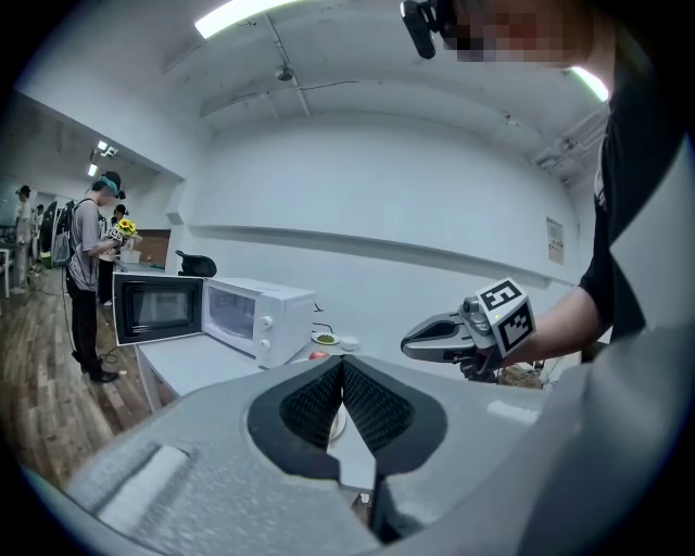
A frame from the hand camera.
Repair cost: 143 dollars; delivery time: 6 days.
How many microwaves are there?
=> There is one microwave.
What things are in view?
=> Microwave, table, grippers, people, sunflower, plates, ceiling lights.
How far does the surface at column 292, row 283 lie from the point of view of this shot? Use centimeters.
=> 167.7 centimetres.
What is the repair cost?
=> The repair cost is 143 dollars.
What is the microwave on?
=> A white table.
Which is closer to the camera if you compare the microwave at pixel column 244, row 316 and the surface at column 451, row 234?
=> The microwave at pixel column 244, row 316.
